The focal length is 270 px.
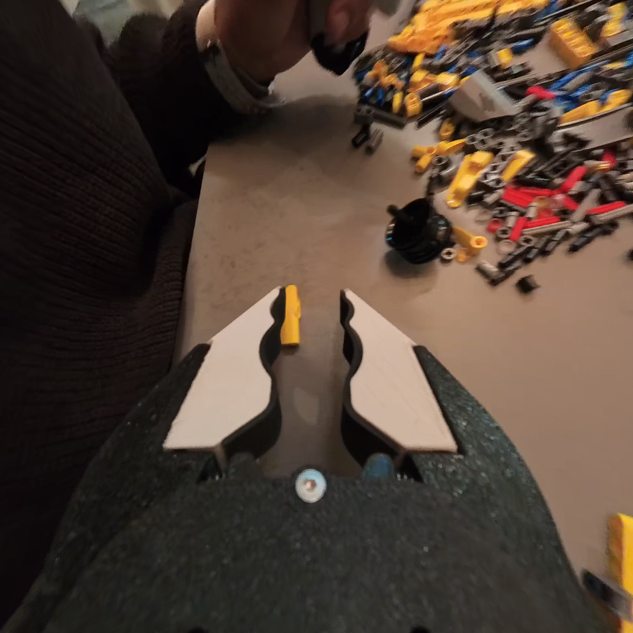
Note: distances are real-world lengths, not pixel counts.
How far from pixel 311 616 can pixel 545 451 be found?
0.14 meters

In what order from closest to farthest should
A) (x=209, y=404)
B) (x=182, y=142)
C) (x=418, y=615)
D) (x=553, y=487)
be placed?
1. (x=418, y=615)
2. (x=209, y=404)
3. (x=553, y=487)
4. (x=182, y=142)

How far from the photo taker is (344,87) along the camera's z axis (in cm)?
22.5

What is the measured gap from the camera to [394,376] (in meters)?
0.08

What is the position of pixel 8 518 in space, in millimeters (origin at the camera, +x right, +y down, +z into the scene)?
(-128, 84, 110)

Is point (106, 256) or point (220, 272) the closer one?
point (106, 256)

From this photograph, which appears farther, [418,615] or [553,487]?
[553,487]

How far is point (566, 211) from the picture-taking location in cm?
15.0

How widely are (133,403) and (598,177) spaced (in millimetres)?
288

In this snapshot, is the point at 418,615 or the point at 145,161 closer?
the point at 418,615

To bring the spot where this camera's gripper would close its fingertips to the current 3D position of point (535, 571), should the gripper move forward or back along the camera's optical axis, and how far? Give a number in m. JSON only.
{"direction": "back", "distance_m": 0.108}

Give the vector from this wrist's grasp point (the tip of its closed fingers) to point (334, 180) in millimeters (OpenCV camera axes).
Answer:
(13, -87, 47)

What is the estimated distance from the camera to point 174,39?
19.4 cm

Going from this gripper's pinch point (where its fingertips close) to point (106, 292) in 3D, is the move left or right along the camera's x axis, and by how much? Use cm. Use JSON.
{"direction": "left", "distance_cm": 12.7}

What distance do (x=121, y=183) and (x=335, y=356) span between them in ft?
0.57

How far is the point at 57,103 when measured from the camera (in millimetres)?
137

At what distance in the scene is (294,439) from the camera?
15.2 centimetres

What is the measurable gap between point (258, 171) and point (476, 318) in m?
0.20

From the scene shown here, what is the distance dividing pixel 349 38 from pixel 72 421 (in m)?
0.28

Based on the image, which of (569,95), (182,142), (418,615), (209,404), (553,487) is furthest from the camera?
(182,142)

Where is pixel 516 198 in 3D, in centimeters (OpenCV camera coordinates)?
(11.8, -7.0, 15.7)

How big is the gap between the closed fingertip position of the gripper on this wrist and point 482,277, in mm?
96

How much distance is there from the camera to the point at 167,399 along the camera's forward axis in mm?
74

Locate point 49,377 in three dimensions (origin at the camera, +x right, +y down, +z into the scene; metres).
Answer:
(-0.126, 0.029, 0.126)

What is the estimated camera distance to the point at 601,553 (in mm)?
109

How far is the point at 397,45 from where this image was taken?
20.9 cm

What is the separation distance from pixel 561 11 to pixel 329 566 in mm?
334
